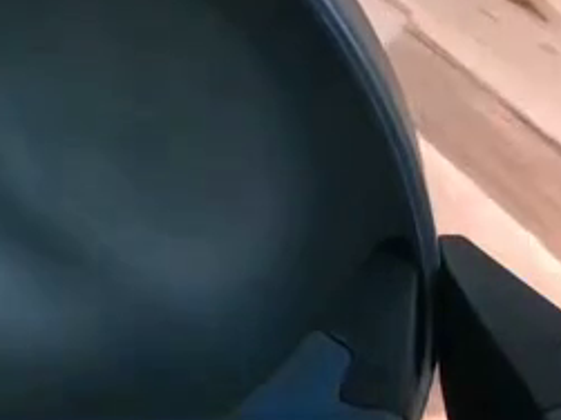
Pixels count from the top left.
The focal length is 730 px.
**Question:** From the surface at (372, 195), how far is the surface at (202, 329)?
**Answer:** Approx. 0.050 meters

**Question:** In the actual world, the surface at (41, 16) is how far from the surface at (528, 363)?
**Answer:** Approx. 0.104 meters

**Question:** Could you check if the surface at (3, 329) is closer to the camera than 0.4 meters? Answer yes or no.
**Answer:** Yes

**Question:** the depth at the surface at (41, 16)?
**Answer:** Approx. 0.132 meters

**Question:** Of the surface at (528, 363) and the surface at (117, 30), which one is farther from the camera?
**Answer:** The surface at (117, 30)

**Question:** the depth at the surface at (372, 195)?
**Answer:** Approx. 0.124 meters

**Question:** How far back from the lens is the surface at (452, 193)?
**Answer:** Approx. 0.360 meters

